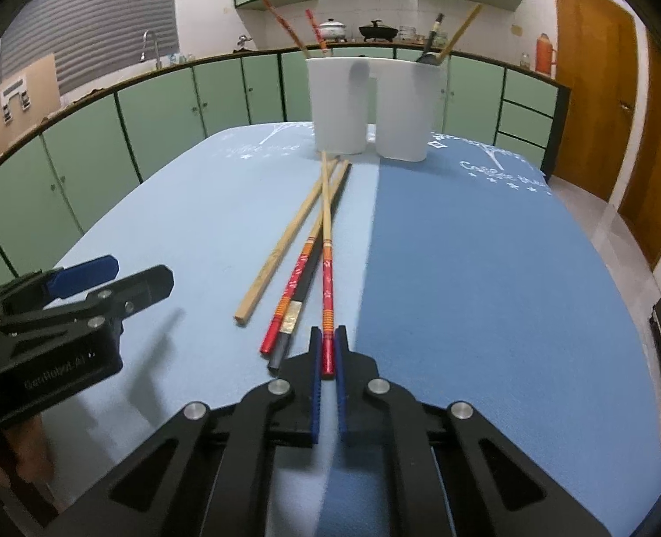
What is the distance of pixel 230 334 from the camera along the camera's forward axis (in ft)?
0.441

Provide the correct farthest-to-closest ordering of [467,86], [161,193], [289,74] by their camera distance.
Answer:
[289,74]
[467,86]
[161,193]

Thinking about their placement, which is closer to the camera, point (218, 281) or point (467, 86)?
point (218, 281)

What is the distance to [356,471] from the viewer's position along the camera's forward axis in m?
0.084

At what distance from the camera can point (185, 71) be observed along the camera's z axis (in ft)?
3.437

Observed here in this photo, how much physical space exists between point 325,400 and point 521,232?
0.212m

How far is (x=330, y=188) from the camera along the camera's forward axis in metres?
0.237

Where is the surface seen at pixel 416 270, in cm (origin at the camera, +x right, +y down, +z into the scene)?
(5.5, 0.1, 16.5)

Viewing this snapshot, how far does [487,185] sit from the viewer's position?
0.840 ft

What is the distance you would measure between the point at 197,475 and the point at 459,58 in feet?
6.420

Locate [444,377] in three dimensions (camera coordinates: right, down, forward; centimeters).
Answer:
(5.5, 5.2, 11.3)

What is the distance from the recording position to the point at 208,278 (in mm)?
166

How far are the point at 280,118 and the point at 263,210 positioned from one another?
7.223 ft

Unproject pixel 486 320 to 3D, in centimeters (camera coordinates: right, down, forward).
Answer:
(9.0, 3.0, 13.4)

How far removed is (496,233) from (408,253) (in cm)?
9.0

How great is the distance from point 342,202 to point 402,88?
0.154 metres

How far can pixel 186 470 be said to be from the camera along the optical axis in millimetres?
41

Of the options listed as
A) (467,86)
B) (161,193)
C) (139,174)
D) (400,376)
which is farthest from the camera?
(467,86)

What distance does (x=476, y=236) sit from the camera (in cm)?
19.0

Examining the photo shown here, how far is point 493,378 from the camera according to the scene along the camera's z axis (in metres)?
0.108

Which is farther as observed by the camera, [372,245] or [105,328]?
[372,245]

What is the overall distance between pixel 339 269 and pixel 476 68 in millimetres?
1831

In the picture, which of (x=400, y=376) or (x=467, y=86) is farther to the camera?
(x=467, y=86)
